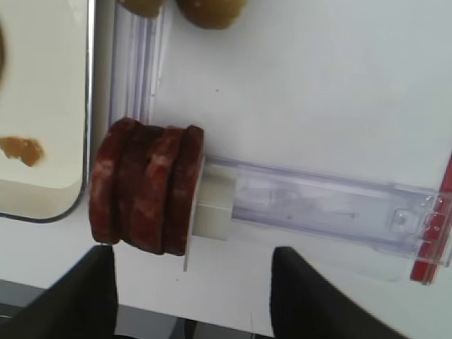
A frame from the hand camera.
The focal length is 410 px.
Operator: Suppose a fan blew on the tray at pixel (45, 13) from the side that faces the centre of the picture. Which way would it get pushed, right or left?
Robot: left
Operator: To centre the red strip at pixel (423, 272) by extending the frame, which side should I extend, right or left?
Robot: right
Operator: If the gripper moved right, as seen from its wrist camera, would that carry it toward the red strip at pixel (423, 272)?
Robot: yes
